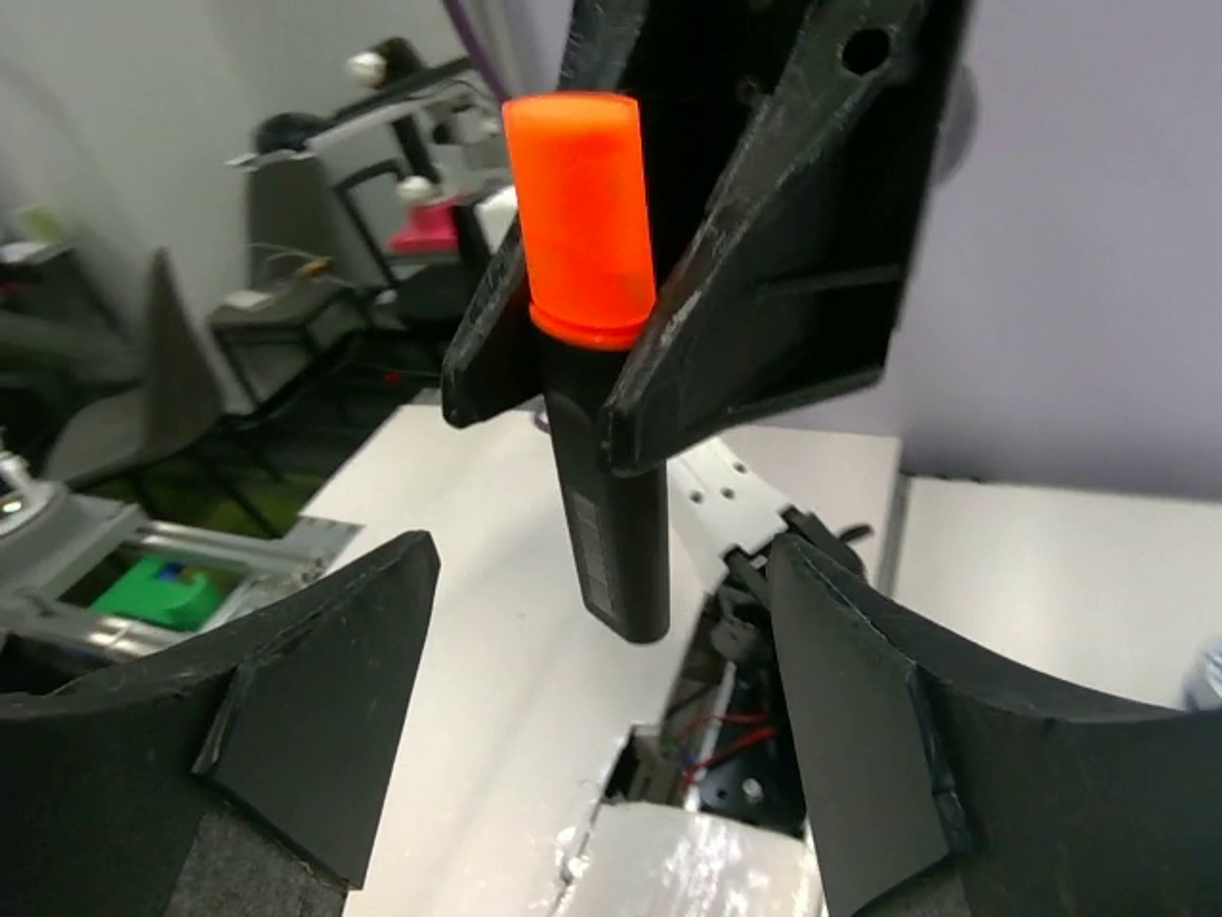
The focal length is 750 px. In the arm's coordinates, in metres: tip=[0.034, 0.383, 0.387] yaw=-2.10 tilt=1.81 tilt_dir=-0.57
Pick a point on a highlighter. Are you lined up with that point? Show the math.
Highlighter: pixel (575, 142)
Going straight down, the gripper lands at: (598, 549)
Error right in the picture ≈ 0.012 m (as if seen from straight overhead; perspective puts the point's pixel left of the landing spot)
Error up in the picture ≈ -0.001 m
Picture right, in the arm's axes = (cos(yaw), sin(yaw)) = (cos(-2.10), sin(-2.10)) = (-0.505, -0.863)
Picture up, in the arm's axes = (-sin(yaw), cos(yaw)) = (0.863, -0.505)
Move = error right × picture right + error up × picture up = 0.012 × (-0.505, -0.863) + (-0.001) × (0.863, -0.505) = (-0.007, -0.010) m
Goal = tip + move = (0.034, 0.383) + (-0.007, -0.010) = (0.027, 0.373) m
Distance to move = √((-0.007)² + (-0.010)²) = 0.012 m
Lined up (within 0.02 m)? 0.012 < 0.02, so yes
